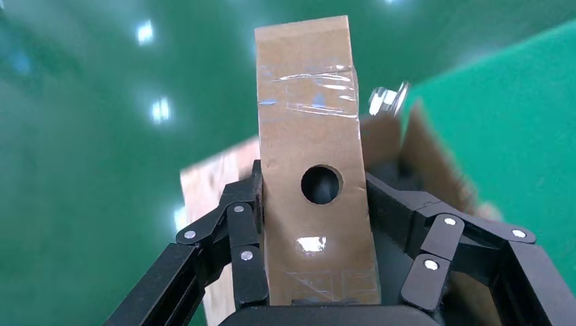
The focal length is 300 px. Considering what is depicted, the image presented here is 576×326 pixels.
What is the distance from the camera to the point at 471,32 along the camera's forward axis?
0.529 metres

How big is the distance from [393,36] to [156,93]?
1.732ft

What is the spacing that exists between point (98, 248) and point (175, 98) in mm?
377

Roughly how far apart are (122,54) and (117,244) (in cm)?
46.1

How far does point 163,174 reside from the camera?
63.9cm

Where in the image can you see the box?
(308,129)

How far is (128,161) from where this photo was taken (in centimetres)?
67.0

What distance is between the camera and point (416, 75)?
0.540 metres

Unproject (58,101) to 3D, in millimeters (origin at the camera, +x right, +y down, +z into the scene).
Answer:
(-596, -169, 759)

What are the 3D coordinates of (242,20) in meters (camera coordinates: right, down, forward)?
(-0.105, -0.330, 0.661)

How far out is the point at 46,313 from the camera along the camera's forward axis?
0.653 metres

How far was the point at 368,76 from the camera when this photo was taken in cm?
56.2

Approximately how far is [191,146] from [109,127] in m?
0.237

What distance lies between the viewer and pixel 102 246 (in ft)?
2.120

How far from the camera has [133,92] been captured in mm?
702
